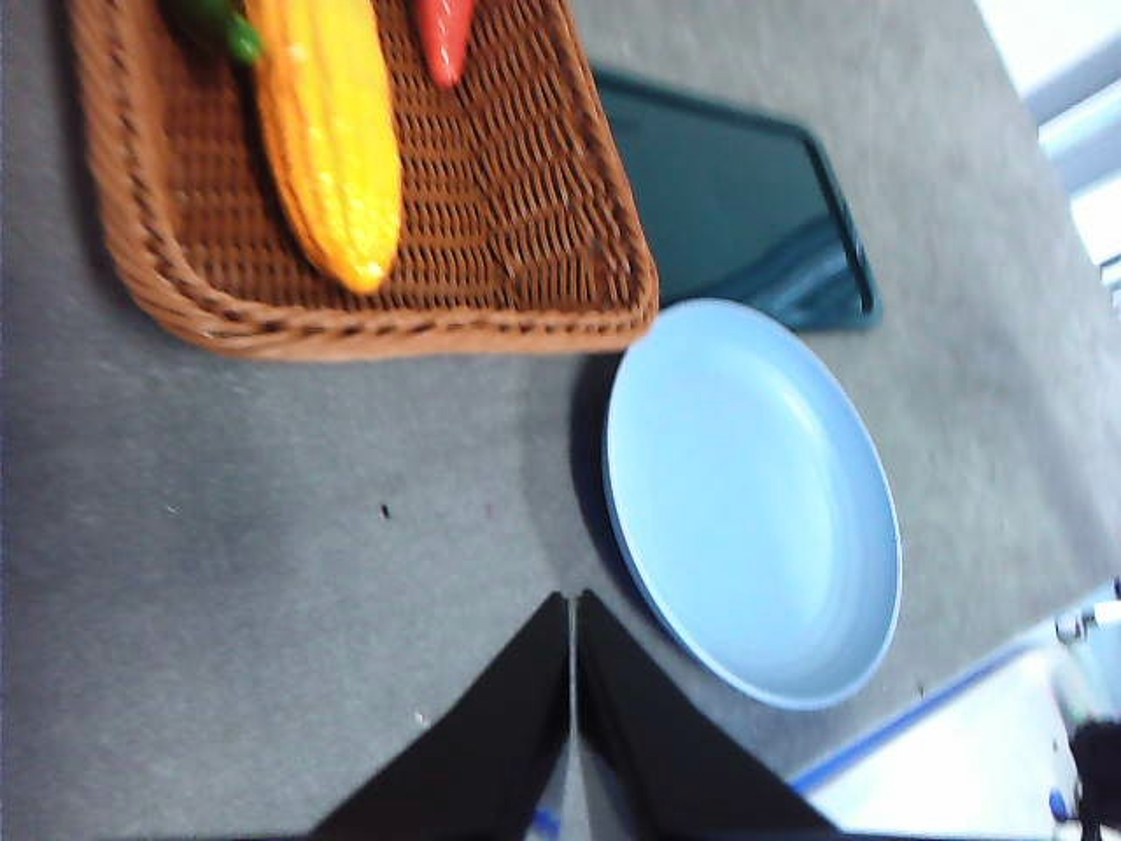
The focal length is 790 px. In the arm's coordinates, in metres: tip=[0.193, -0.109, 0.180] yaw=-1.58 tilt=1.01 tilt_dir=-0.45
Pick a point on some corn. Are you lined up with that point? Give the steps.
Corn: at (328, 132)
Where the gripper would land if it went straight down: (273, 747)
Offset right in the picture ≈ -0.034 m (as if seen from straight overhead; perspective puts the point's pixel right of the landing spot)
Offset up in the picture ≈ 0.183 m
Picture right, in the arm's axes = (cos(yaw), sin(yaw)) = (cos(-1.58), sin(-1.58)) = (-0.009, -1.000)
Picture up, in the arm's axes = (-sin(yaw), cos(yaw)) = (1.000, -0.009)
Move = offset right * picture right + offset up * picture up = -0.034 * (-0.009, -1.000) + 0.183 * (1.000, -0.009) = (0.183, 0.032) m
Target = tip + move = (0.193, -0.109) + (0.183, 0.032) = (0.376, -0.077) m
Length of the move = sqrt(0.183^2 + 0.032^2) = 0.186 m
Lined up (within 0.02 m)? 0.186 >= 0.02, so no
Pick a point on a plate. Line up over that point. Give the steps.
Plate: at (754, 500)
Where the gripper would land if it went straight down: (273, 747)
Offset right in the picture ≈ 0.223 m
Offset up in the picture ≈ 0.134 m
Picture right, in the arm's axes = (cos(yaw), sin(yaw)) = (cos(-1.58), sin(-1.58)) = (-0.009, -1.000)
Picture up, in the arm's axes = (-sin(yaw), cos(yaw)) = (1.000, -0.009)
Move = offset right * picture right + offset up * picture up = 0.223 * (-0.009, -1.000) + 0.134 * (1.000, -0.009) = (0.132, -0.224) m
Target = tip + move = (0.193, -0.109) + (0.132, -0.224) = (0.325, -0.333) m
Length of the move = sqrt(0.132^2 + (-0.224)^2) = 0.260 m
Already lined up (within 0.02 m)? 0.260 >= 0.02, so no
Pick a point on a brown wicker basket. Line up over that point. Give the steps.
Brown wicker basket: at (510, 230)
Where the gripper would land if it went straight down: (273, 747)
Offset right in the picture ≈ 0.056 m
Offset up in the picture ≈ 0.213 m
Picture right, in the arm's axes = (cos(yaw), sin(yaw)) = (cos(-1.58), sin(-1.58)) = (-0.009, -1.000)
Picture up, in the arm's axes = (-sin(yaw), cos(yaw)) = (1.000, -0.009)
Move = offset right * picture right + offset up * picture up = 0.056 * (-0.009, -1.000) + 0.213 * (1.000, -0.009) = (0.212, -0.058) m
Target = tip + move = (0.193, -0.109) + (0.212, -0.058) = (0.405, -0.167) m
Length of the move = sqrt(0.212^2 + (-0.058)^2) = 0.220 m
Already lined up (within 0.02 m)? 0.220 >= 0.02, so no
